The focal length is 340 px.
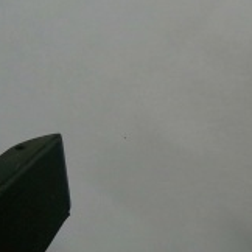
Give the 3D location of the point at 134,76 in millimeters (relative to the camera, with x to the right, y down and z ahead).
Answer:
(6, -30, 211)

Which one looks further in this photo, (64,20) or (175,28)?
(64,20)

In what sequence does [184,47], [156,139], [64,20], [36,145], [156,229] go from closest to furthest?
1. [36,145]
2. [156,229]
3. [156,139]
4. [184,47]
5. [64,20]

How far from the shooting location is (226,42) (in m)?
0.206

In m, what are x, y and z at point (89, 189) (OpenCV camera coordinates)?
(-0.018, 0.033, 0.183)

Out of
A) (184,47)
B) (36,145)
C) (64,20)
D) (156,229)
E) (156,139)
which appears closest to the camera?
(36,145)

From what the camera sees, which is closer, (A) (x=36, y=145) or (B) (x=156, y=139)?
(A) (x=36, y=145)

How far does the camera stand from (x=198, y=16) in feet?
0.730

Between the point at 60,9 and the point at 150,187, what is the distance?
15.3 cm

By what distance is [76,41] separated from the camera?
238 mm

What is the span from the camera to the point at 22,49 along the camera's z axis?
0.247 metres

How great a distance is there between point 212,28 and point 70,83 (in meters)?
0.096

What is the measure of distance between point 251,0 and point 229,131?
102mm

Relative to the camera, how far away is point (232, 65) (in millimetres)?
196

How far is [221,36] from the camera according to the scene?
209 millimetres

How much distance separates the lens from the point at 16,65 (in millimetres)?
240

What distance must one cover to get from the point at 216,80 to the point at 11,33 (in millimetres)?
149

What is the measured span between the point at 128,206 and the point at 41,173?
0.095m

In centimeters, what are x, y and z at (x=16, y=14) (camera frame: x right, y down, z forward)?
(-7.6, -8.0, 26.6)

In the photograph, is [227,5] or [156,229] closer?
[156,229]

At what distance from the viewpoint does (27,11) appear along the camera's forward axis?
10.43 inches

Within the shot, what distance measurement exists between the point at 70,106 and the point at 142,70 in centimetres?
4.8

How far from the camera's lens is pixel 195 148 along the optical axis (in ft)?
0.581
